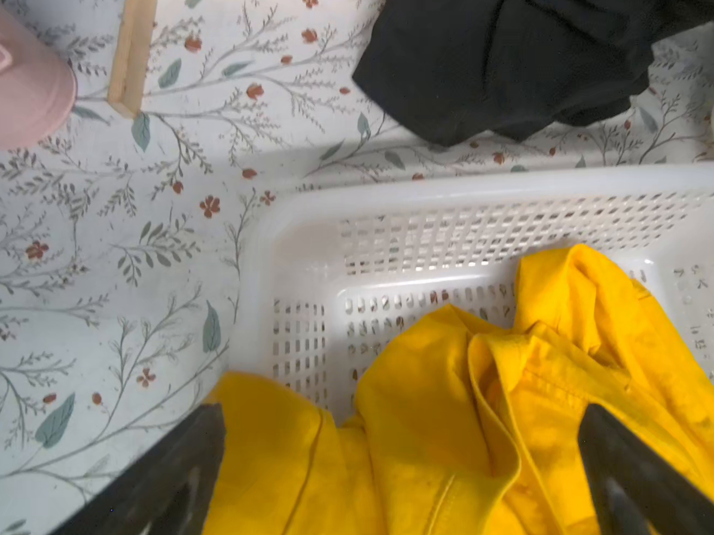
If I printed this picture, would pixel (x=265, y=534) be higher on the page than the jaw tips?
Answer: No.
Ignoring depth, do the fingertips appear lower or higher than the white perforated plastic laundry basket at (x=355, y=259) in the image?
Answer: Lower.
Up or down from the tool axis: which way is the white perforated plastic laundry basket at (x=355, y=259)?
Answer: Down.
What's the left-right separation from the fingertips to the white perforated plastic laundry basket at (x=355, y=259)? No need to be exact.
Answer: Left by 28 millimetres.
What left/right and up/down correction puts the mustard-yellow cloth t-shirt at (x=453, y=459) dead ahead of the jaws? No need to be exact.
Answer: Right by 30 millimetres; down by 107 millimetres.
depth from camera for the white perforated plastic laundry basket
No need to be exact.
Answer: About 242 millimetres.
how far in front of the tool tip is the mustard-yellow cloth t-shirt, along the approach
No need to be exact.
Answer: About 56 millimetres.
